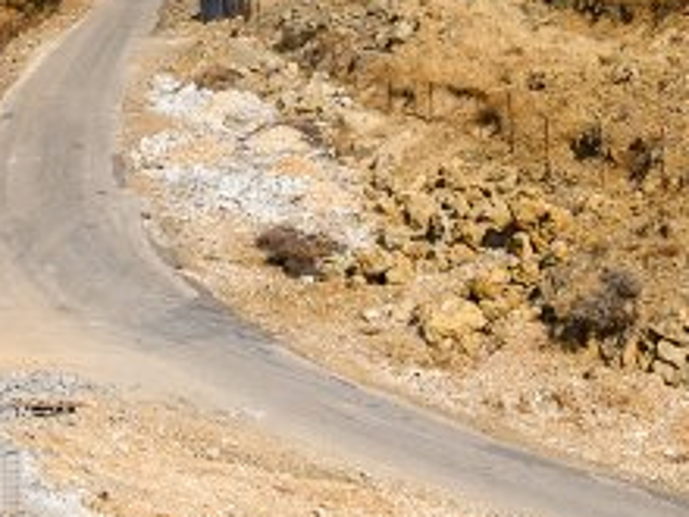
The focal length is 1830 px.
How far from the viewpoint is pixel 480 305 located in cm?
3566

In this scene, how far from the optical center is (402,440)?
30.0m

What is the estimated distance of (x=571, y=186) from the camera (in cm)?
4076

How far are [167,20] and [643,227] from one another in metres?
39.9

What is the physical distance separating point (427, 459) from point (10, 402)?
662 cm

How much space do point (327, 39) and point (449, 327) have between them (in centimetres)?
2357

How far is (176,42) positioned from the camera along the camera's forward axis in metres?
66.2

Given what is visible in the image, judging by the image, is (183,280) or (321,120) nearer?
(183,280)

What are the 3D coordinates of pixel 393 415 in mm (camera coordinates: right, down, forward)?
(802, 2654, 31489)

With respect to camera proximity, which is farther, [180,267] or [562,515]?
[180,267]

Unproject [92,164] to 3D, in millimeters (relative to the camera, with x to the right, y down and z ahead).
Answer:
(-6804, -2544, 49252)

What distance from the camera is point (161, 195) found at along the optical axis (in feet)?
151

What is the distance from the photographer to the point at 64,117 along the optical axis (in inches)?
2144

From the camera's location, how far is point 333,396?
1269 inches

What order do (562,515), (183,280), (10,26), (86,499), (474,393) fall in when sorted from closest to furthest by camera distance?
(86,499) → (562,515) → (474,393) → (183,280) → (10,26)

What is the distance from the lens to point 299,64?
56.5m

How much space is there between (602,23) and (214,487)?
3022cm

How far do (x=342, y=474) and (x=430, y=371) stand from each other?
6742 millimetres

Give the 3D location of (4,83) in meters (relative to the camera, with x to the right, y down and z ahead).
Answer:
(-11.33, -5.87, 60.47)

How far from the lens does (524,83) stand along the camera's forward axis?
46.8m

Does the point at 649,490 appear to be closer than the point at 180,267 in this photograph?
Yes

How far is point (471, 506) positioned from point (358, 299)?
439 inches

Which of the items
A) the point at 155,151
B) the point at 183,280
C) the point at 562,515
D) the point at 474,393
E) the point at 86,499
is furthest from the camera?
the point at 155,151
